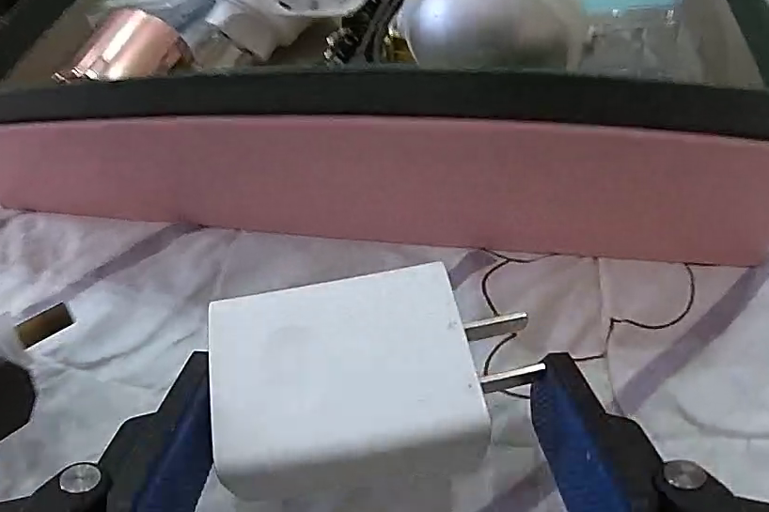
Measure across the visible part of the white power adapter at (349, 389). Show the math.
Actual size ~ 4.8 cm
Endpoints: (210, 415), (476, 367)
Apparent size = sqrt((476 - 210)**2 + (415 - 367)**2) = 270 px
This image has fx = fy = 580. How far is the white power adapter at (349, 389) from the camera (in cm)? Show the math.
Distance from the camera = focal length * actual size / apparent size = 580 * 4.8 / 270 = 10.3 cm
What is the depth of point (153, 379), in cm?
14.8
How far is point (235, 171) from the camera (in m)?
0.157
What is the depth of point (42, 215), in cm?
20.0
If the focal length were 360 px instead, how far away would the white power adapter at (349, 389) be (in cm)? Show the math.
Distance from the camera = focal length * actual size / apparent size = 360 * 4.8 / 270 = 6.4 cm
